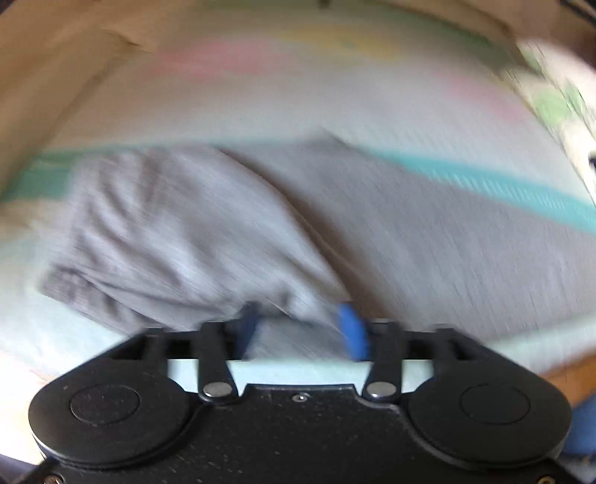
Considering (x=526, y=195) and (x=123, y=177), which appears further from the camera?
(x=526, y=195)

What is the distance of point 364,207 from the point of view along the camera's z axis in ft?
0.879

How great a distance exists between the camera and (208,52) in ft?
1.511

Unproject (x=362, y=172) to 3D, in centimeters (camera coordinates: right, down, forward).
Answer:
(6.2, -7.9, 28.9)

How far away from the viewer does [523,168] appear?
0.371 m

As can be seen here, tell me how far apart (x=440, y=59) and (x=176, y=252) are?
84.7 centimetres

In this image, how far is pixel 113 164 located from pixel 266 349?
0.265 meters

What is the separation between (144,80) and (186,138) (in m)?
0.249

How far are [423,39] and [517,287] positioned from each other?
0.900m

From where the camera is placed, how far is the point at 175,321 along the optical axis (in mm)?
189

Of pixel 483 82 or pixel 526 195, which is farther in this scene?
pixel 483 82

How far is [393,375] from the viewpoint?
67 millimetres

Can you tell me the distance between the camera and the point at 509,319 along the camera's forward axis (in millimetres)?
222

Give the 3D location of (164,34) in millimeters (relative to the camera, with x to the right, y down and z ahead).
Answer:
(-372, -561, 512)

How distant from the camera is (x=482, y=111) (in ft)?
1.517

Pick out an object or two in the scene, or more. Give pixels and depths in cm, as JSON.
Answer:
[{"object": "grey pants", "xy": [282, 223], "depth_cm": 23.6}, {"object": "bed blanket", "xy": [335, 93], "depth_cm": 40.1}]

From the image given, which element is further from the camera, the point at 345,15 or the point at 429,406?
the point at 345,15

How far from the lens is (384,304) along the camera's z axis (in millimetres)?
221
